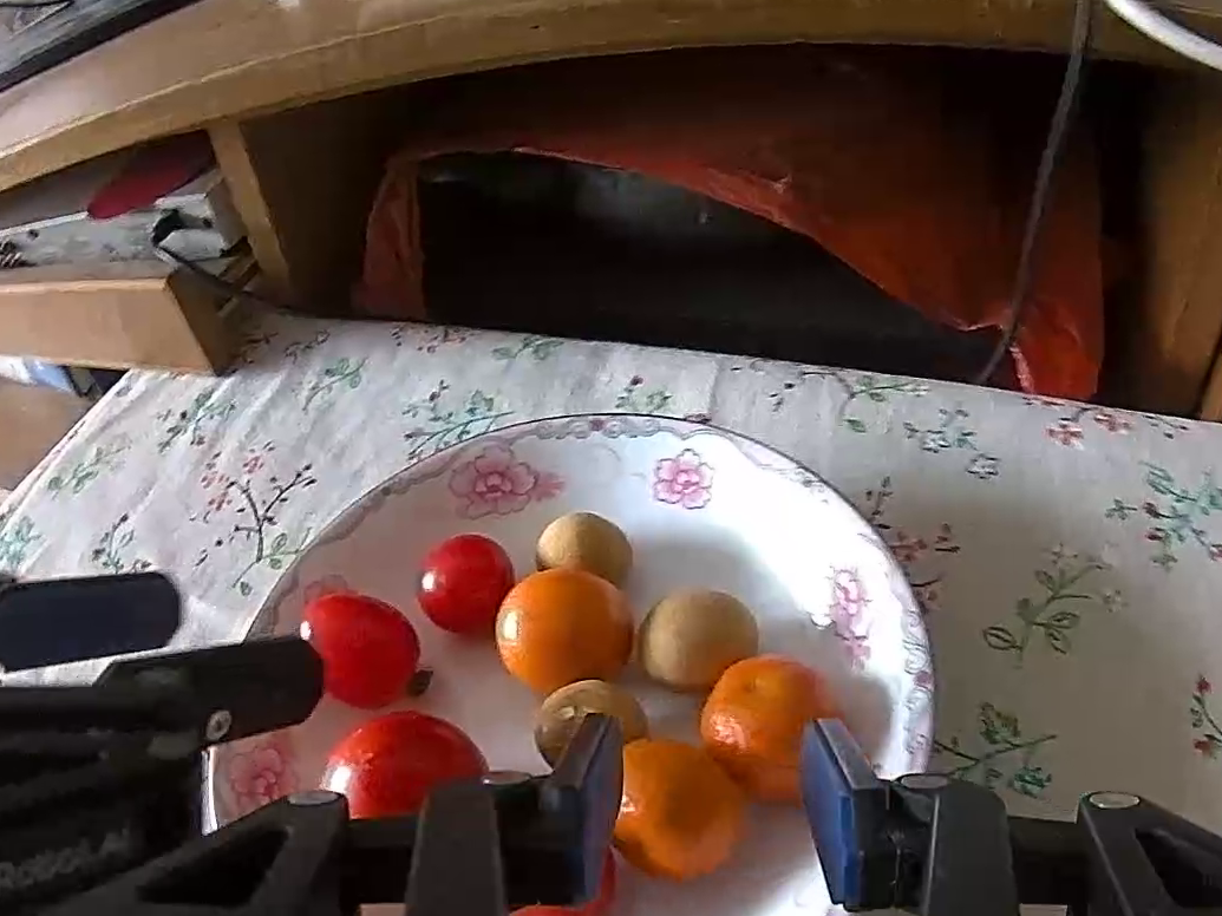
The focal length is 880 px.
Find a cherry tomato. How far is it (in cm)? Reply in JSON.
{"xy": [468, 574], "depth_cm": 24.0}
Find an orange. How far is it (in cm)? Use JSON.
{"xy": [685, 815], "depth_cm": 18.4}
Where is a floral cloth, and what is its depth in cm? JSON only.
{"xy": [1216, 622], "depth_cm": 22.8}
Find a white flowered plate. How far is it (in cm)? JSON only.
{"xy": [717, 510], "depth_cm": 25.5}
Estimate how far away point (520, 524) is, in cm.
26.6
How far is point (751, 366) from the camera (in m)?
0.32
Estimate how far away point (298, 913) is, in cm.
6.4
